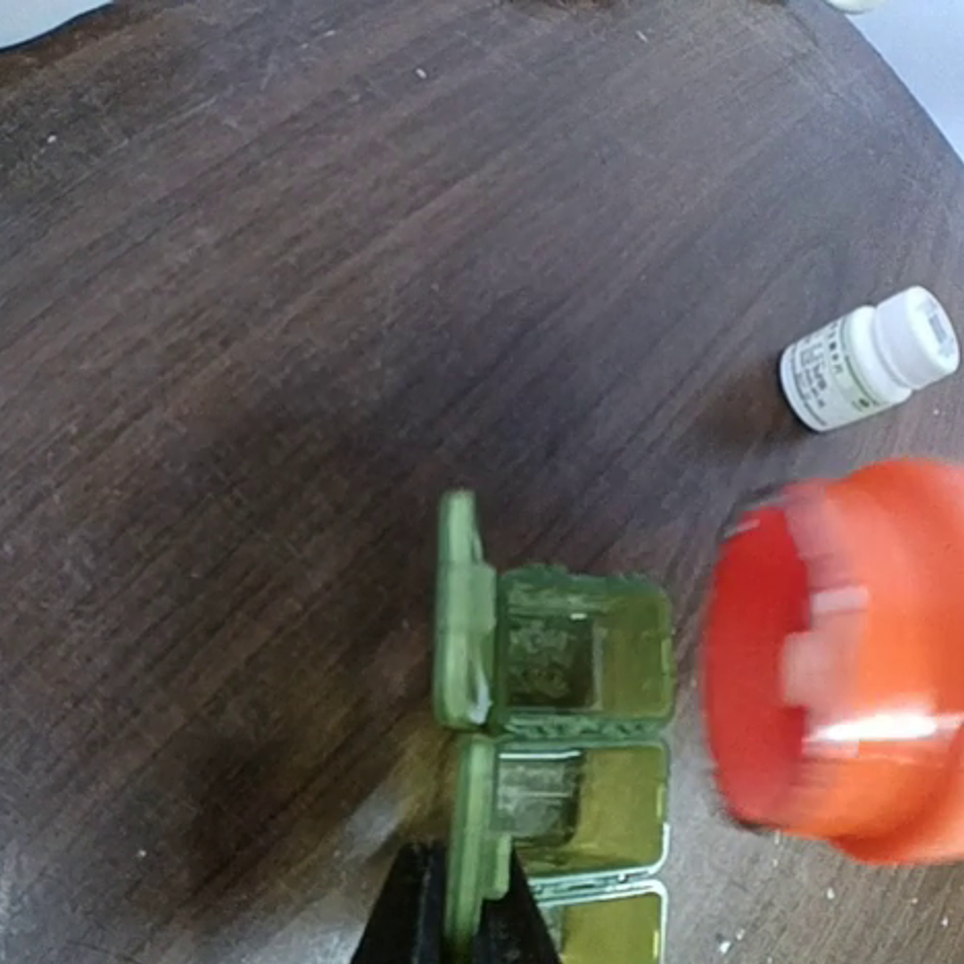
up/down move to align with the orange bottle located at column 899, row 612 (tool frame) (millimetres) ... up 53
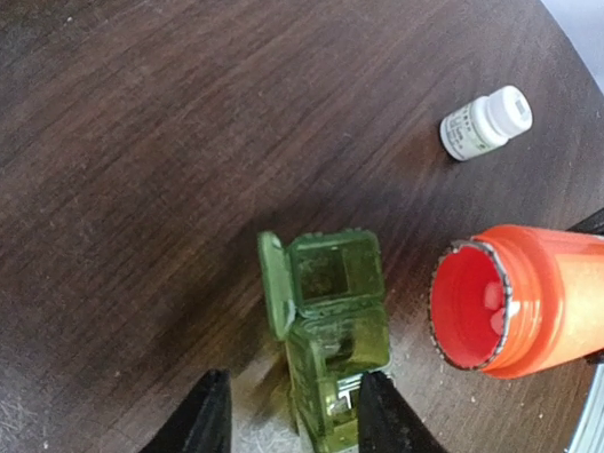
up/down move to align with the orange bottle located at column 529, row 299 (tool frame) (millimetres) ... up 21
